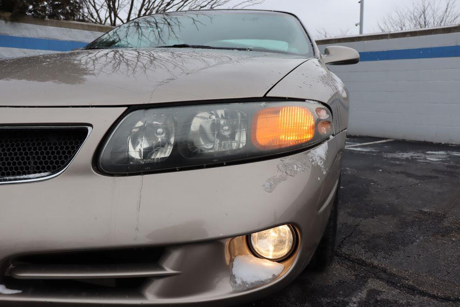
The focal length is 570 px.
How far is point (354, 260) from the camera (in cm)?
288.2
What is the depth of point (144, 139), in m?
1.979
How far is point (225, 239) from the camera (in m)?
1.865
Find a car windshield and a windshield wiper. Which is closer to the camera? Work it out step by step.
Car windshield: pixel (212, 32), depth ≈ 325.9 cm
Windshield wiper: pixel (202, 47), depth ≈ 296.0 cm
Depths: 296.0 < 325.9
Answer: windshield wiper
